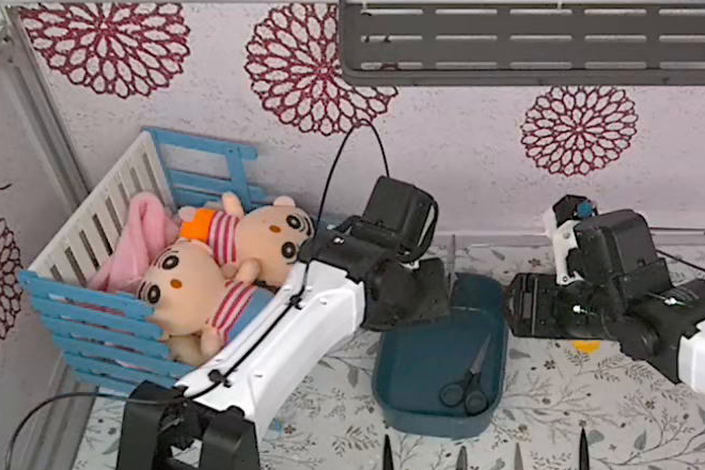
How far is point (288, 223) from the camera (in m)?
1.072
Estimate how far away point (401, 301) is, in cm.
79.7
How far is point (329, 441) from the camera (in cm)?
101.9
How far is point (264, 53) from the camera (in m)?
1.051
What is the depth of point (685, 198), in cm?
126.4
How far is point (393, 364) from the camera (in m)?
1.071
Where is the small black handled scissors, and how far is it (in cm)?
(474, 401), 104.8 cm
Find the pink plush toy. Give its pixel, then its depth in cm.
(153, 231), 105.9 cm
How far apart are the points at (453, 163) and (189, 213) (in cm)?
38.9
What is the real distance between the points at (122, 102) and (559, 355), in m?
0.696
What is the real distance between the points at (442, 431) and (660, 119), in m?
0.552
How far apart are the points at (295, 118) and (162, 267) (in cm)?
30.1
